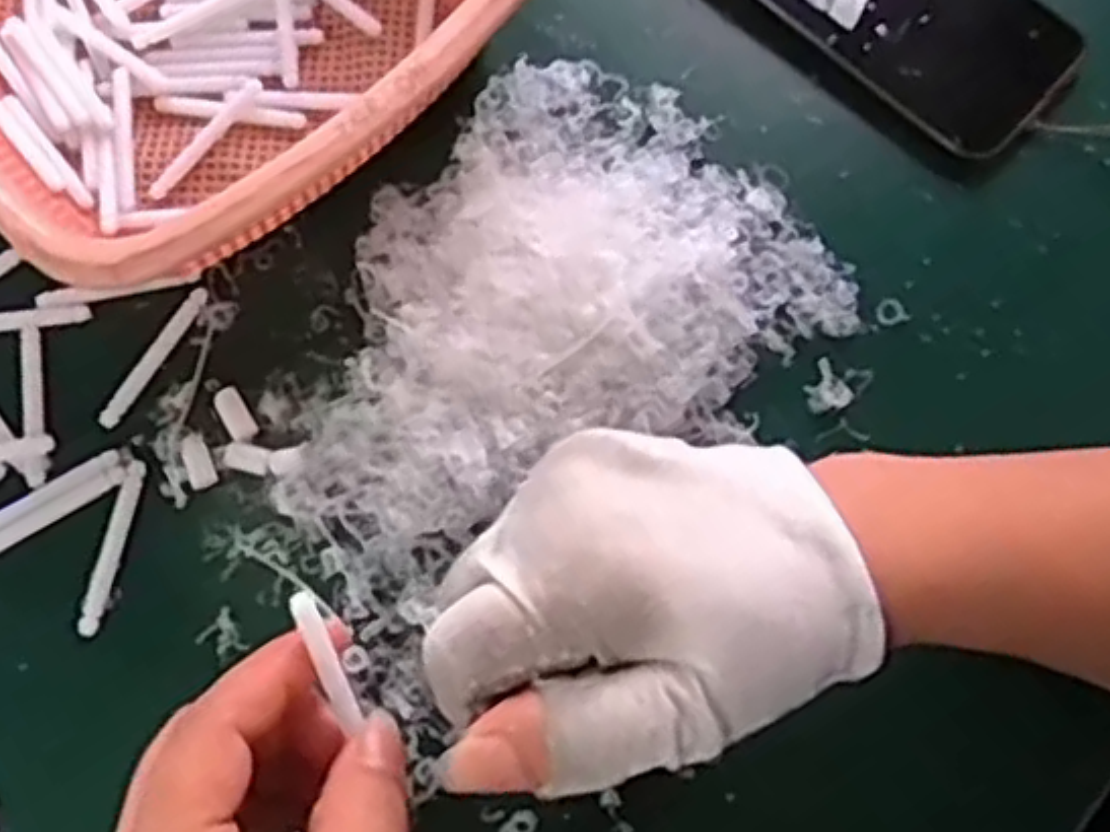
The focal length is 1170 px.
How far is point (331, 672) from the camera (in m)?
0.307
